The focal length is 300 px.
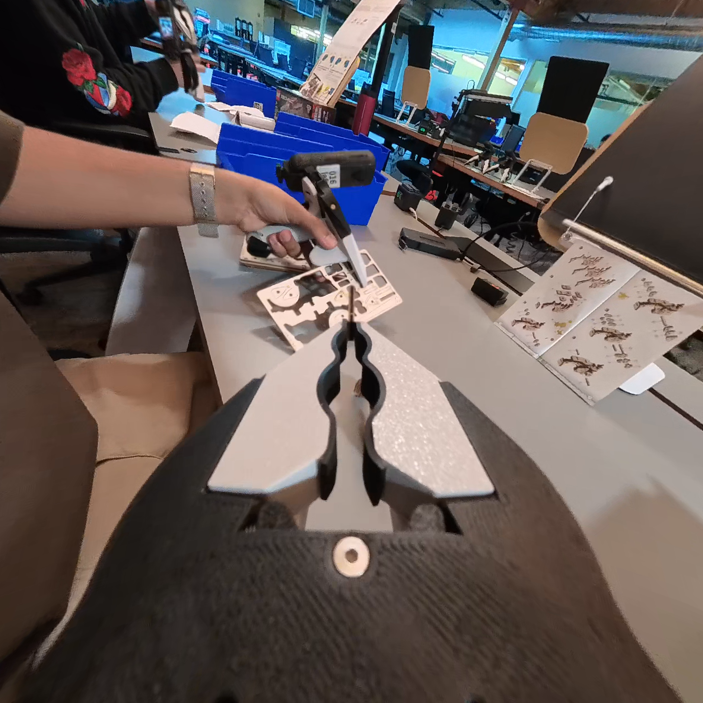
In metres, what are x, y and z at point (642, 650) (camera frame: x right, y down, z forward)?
(0.043, 0.044, 0.044)

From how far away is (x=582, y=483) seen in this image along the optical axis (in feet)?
0.96

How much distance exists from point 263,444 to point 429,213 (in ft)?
3.14

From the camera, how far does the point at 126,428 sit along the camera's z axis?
293mm

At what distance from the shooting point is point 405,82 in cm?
242.4

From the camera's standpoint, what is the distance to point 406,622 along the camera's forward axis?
0.04 metres

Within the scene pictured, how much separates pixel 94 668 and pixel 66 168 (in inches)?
15.91

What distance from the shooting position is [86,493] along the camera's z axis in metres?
0.22

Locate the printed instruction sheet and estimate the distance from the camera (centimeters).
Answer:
(599,325), 39.9 centimeters

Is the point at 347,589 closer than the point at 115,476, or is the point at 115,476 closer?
the point at 347,589

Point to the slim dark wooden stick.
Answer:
(350,305)

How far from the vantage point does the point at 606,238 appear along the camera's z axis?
419mm

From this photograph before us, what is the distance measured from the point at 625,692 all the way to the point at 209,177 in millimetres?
413

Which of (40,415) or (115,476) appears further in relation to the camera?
(115,476)

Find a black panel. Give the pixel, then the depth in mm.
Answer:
(653, 185), 396 mm

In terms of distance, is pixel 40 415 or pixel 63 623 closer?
pixel 63 623

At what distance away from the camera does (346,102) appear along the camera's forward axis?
9.660 feet

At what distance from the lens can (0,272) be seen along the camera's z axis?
1267 millimetres

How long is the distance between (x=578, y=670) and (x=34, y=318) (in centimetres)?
166.1

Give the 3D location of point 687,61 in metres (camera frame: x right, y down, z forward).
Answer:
(4.923, -4.236, 4.309)
